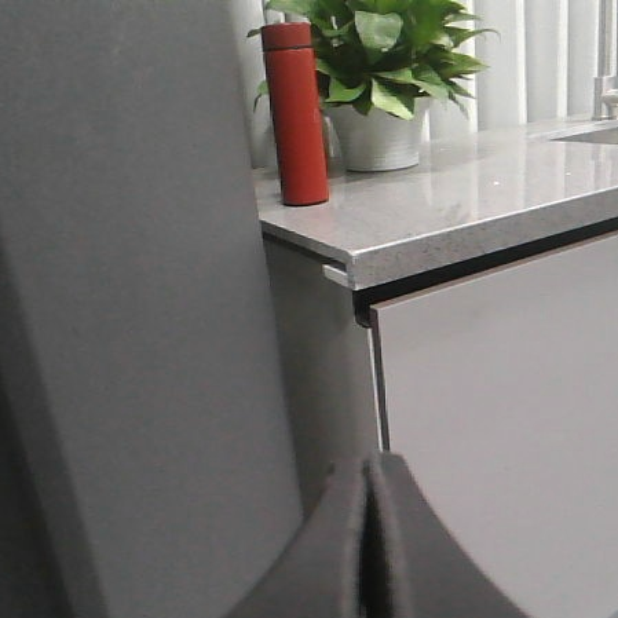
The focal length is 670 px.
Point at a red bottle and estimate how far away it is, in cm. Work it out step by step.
Pixel: (296, 112)
Endpoints: (272, 117), (321, 110)
Span in the image = sqrt((321 - 272)^2 + (117 - 110)^2) = 49 px
Actual span ≈ 6.8 cm
Depth = focal length * actual span / span in the image = 670 * 6.8 / 49 = 93.0 cm
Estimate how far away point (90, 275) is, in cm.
54.2
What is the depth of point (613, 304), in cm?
102.2
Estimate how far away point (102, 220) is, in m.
0.539
